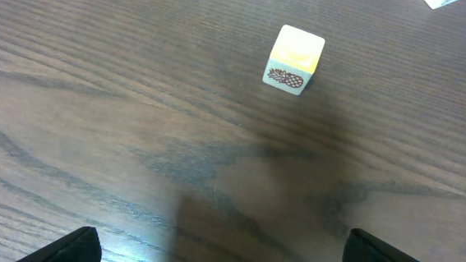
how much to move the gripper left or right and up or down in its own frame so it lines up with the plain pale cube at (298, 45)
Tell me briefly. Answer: Shift 5.1 cm right and 5.6 cm up.
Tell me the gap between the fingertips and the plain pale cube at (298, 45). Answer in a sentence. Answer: From the fingertips, the distance to the plain pale cube at (298, 45) comes to 13.5 cm.
